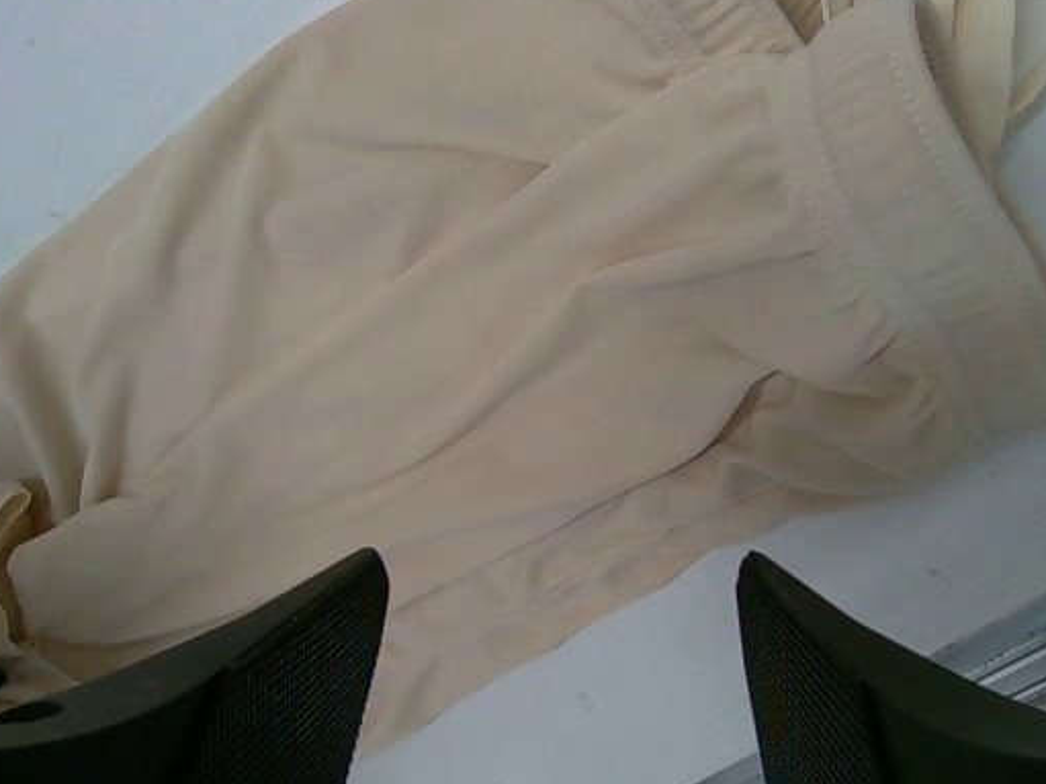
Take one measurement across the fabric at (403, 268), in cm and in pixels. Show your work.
Real size ≈ 22.5 cm
Edges: (292, 37), (577, 627)
Apparent size = sqrt((577 - 292)^2 + (627 - 37)^2) = 655 px
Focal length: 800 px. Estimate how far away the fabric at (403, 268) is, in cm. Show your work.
Depth = focal length * real size / apparent size = 800 * 22.5 / 655 = 27.5 cm
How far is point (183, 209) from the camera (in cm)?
28.6
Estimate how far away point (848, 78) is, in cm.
17.5
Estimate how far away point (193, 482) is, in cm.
33.1
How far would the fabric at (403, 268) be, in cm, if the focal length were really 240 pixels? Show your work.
Depth = focal length * real size / apparent size = 240 * 22.5 / 655 = 8.2 cm
